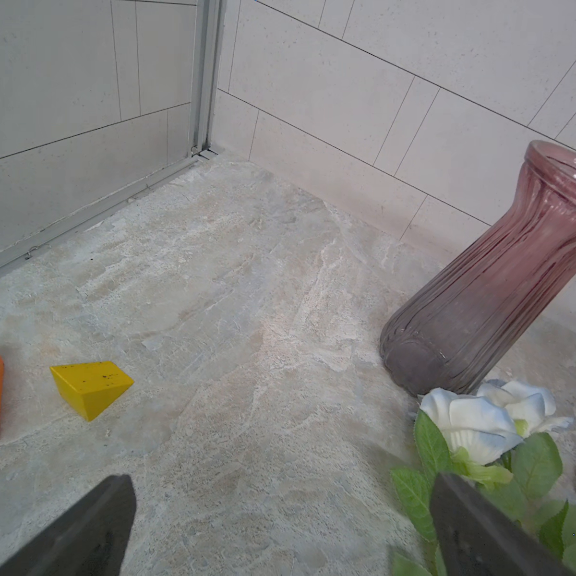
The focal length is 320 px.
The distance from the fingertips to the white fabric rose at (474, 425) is 0.23 m.
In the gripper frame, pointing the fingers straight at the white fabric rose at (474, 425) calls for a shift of 0.15 m to the right and 0.11 m down.
